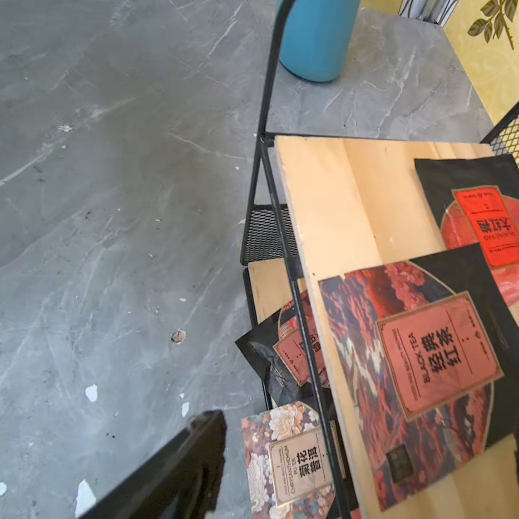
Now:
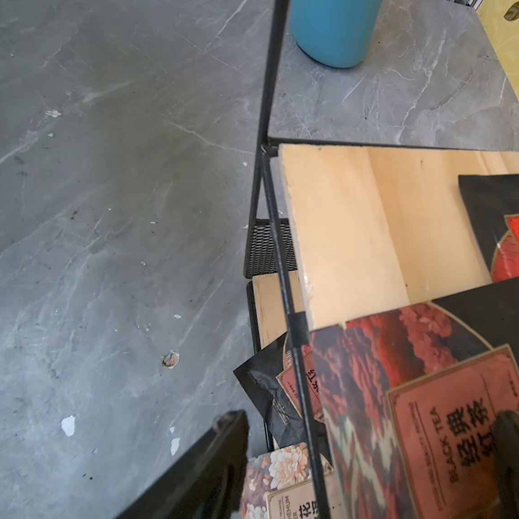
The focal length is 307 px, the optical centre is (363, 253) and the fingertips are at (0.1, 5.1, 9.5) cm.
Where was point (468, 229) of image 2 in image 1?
[424, 201]
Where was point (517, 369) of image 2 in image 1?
[474, 308]
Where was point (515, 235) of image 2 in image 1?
[460, 204]
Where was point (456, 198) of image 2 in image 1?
[413, 178]
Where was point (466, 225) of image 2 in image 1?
[422, 198]
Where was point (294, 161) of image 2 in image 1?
[287, 148]
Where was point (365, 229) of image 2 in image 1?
[343, 198]
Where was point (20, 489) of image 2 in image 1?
[53, 445]
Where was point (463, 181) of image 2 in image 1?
[418, 163]
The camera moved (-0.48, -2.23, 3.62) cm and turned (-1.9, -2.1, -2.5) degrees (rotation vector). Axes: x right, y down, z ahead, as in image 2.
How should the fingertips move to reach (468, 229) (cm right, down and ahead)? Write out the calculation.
Same point in image 1: (424, 201)
Lens distortion: small
Without the rotation = (424, 201) rotated by (1.9, 2.1, 2.5) degrees = (439, 193)
Parallax in y = 193 - 229 = -36 px
Pixels from centre = 193 - 253 = -60 px
Depth = (focal length × move down - pixels from centre × move ahead) / parallax = (307 × (-2.23) - (-60) × 3.62) / (-36) = (-684.61 - (-217.2)) / (-36) = -467.41 / (-36) = 13.0 cm
Right of the camera = (x - centre x) × depth / focal length = (468 - 363) × 13.0 / 307 = 4.4 cm
Down from the camera = (y - centre y) × depth / focal length = (229 - 253) × 13.0 / 307 = -1.0 cm
From the fingertips = (right, down, depth) - fingertips = (4.4, -1.0, 13.0) - (0.1, 5.1, 9.5) = (4.3, -6.1, 3.5) cm
Would closing now pinch that exact spot? no
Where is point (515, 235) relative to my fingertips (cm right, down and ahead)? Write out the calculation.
Same point in image 1: (460, 204)
Lens distortion: small
Without the rotation = (460, 204) rotated by (1.9, 2.1, 2.5) degrees = (475, 197)
Parallax in x = 475 - 515 = -40 px
Pixels from centre = 475 - 363 = 112 px
Depth = (focal length × move right - pixels from centre × move ahead) / parallax = (307 × (-0.48) - 112 × 3.62) / (-40) = (-147.36 - 405.44) / (-40) = -552.8 / (-40) = 13.8 cm
Right of the camera = (x - centre x) × depth / focal length = (515 - 363) × 13.8 / 307 = 6.8 cm
Down from the camera = (y - centre y) × depth / focal length = (235 - 253) × 13.8 / 307 = -0.8 cm
From the fingertips = (right, down, depth) - fingertips = (6.8, -0.8, 13.8) - (0.1, 5.1, 9.5) = (6.7, -5.9, 4.3) cm
Would closing now pinch that exact spot? no
